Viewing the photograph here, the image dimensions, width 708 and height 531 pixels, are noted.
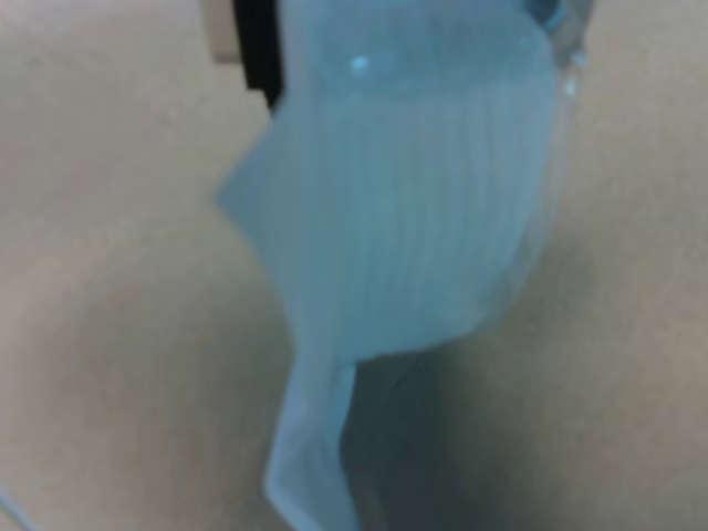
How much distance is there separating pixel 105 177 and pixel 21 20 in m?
0.064

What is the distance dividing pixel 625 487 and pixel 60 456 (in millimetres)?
91

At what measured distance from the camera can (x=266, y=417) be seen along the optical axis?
11.4 centimetres

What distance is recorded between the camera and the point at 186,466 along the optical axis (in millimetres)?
111

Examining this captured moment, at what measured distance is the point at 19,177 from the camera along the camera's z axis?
0.478 feet

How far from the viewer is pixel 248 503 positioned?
10.7 centimetres

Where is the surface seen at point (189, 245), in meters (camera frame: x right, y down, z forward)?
(-0.033, -0.004, 0.136)

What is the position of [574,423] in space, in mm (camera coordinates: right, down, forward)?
(37, 27, 118)

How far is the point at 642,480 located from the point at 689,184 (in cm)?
6.7

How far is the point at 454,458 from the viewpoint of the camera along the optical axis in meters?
0.114

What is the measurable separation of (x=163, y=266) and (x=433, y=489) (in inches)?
2.57

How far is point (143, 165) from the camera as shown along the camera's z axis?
0.148m

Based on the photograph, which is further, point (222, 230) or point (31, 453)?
point (222, 230)

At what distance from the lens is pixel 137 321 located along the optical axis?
0.126 meters

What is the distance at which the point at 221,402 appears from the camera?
0.117 meters

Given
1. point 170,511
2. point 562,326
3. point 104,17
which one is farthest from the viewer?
point 104,17

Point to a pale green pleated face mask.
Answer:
(409, 221)

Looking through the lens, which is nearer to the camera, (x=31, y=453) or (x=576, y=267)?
(x=31, y=453)
